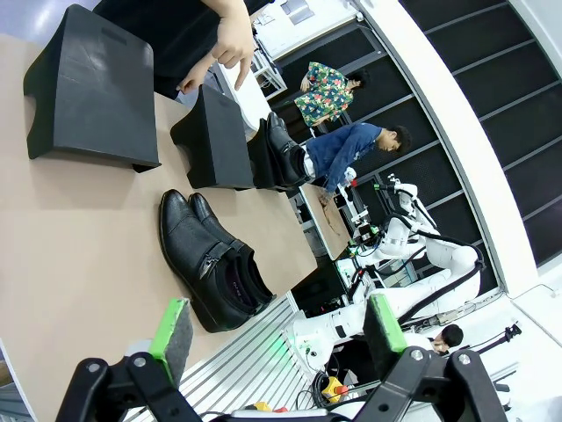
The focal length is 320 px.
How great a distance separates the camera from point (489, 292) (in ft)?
13.741

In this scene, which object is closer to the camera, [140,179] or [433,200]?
[140,179]

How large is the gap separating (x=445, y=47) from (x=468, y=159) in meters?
1.766

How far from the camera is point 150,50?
512mm

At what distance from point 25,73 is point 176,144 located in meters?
0.400

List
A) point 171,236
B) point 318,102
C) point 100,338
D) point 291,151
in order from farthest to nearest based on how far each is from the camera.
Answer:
1. point 318,102
2. point 291,151
3. point 171,236
4. point 100,338

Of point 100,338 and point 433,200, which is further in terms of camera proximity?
point 433,200

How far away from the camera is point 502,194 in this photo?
400.2 cm

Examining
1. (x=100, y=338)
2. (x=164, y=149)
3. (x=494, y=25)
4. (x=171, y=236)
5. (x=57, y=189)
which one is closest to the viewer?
(x=100, y=338)

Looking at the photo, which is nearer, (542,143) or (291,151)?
(291,151)

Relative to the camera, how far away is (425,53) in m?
4.101

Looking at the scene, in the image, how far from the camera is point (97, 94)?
1.248 ft

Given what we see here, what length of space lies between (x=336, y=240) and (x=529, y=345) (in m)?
2.660

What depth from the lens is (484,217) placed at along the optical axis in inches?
163.11

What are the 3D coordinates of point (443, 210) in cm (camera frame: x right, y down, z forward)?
(255.6, -8.4, 455.1)

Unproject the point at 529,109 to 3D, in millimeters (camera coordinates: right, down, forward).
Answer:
(3832, -1642, 3648)

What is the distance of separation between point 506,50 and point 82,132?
5559mm

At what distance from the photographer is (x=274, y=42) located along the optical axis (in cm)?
493.6

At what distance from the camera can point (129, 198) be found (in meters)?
0.493

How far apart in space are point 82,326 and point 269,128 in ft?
2.950

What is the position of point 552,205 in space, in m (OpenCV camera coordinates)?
(4.325, -0.169, 3.736)

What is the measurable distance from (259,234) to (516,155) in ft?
15.702

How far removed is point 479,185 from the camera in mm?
4112
